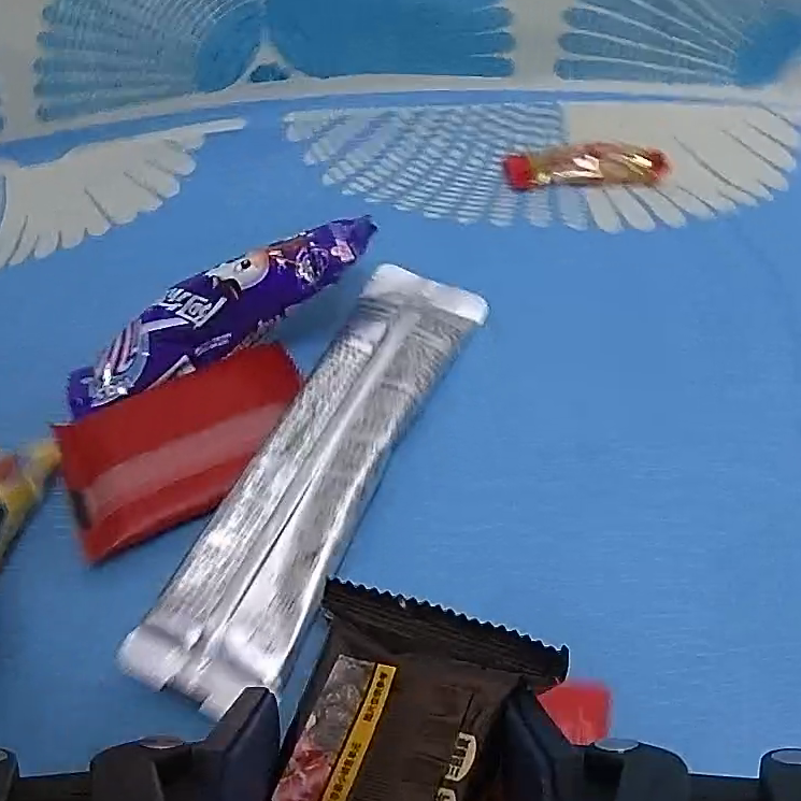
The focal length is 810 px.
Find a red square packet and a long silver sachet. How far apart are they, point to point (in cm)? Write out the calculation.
Red square packet: pixel (161, 456), depth: about 23.0 cm
Long silver sachet: pixel (222, 631), depth: about 18.8 cm
Offset across the image: about 5.3 cm
Depth offset = 23.0 - 18.8 = 4.2 cm
Total distance = sqrt(offset across the image^2 + depth offset^2) = sqrt(5.3^2 + 4.2^2) = 6.8 cm
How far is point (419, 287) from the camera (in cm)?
25.9
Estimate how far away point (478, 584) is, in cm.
19.8
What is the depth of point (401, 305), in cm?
25.3
